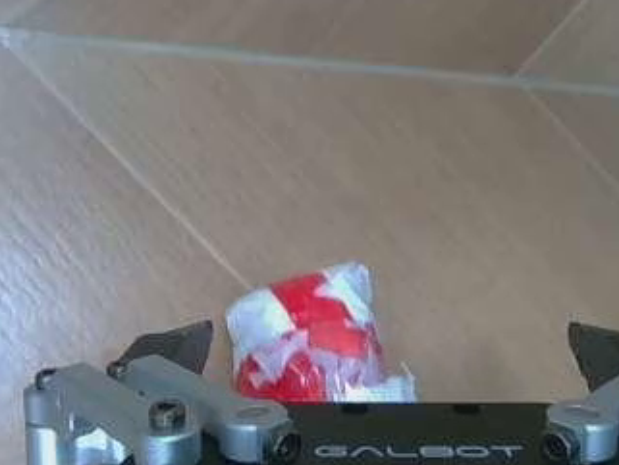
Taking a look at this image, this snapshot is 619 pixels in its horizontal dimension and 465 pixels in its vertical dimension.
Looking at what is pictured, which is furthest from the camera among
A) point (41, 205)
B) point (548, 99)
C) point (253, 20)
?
point (548, 99)

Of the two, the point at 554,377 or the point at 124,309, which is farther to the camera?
the point at 554,377

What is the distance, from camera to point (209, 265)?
0.859 feet

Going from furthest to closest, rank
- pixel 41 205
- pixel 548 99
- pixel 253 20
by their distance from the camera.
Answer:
pixel 548 99, pixel 253 20, pixel 41 205

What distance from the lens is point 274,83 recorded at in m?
0.278

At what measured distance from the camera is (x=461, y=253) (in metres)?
0.290

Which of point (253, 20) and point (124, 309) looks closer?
point (124, 309)

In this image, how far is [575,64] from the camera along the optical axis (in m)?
0.320

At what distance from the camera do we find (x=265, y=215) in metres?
0.270

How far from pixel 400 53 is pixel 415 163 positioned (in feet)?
0.148

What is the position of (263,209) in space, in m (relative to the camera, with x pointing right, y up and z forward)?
(-0.016, 0.009, 0.270)

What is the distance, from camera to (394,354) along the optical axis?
0.277 meters

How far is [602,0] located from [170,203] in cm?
21.6

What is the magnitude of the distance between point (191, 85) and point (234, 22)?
0.099 feet

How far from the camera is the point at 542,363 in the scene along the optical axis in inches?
11.54

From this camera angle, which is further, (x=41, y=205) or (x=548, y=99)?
(x=548, y=99)

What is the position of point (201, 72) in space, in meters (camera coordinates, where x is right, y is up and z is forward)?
(-0.039, 0.058, 0.271)

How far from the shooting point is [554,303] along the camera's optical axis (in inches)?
11.75

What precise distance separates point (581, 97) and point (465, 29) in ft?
0.198

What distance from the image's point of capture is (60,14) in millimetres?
259

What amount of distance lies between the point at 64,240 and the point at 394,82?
0.135 meters

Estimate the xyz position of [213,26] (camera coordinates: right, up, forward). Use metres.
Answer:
(-0.035, 0.076, 0.274)

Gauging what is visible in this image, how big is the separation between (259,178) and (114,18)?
0.249 feet
